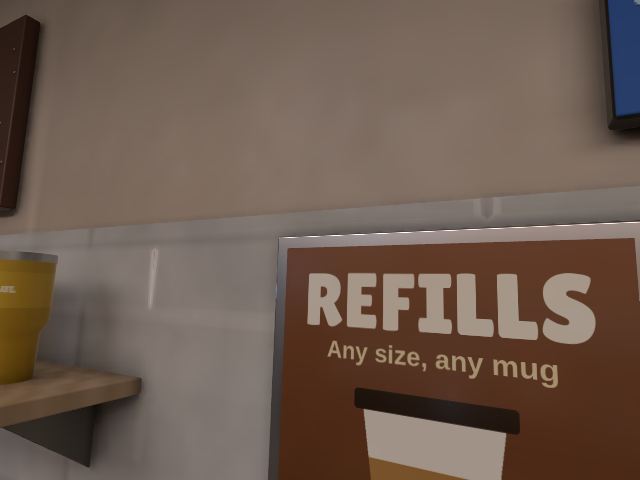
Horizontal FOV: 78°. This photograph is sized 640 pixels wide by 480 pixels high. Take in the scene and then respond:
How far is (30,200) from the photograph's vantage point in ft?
2.503

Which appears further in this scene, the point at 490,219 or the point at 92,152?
the point at 92,152

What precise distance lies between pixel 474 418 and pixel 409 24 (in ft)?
1.351

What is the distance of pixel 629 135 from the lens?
0.338 metres

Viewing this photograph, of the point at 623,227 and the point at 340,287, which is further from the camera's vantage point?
the point at 340,287

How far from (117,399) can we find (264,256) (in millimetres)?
320

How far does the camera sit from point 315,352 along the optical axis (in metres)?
0.424

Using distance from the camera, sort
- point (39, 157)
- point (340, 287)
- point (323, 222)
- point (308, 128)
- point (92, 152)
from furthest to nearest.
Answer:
point (39, 157) → point (92, 152) → point (308, 128) → point (323, 222) → point (340, 287)

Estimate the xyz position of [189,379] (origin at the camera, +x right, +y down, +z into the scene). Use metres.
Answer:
(-0.171, 0.182, 0.519)

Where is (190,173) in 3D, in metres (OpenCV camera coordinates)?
(-0.187, -0.096, 0.574)

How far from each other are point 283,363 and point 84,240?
43.8 centimetres

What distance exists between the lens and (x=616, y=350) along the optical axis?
30.7cm

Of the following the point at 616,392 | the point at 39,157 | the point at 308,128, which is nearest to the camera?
the point at 616,392

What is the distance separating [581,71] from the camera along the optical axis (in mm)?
361

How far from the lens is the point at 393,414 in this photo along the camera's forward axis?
0.378 m

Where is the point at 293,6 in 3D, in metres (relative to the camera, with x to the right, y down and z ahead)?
(-0.035, -0.310, 0.526)

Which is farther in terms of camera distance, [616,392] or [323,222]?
[323,222]

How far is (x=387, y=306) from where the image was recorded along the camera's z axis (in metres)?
0.394

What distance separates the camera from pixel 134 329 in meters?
0.578

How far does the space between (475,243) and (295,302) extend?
0.653 feet

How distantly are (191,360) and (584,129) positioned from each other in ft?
1.667

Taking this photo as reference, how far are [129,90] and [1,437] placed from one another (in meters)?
0.645

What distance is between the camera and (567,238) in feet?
1.090
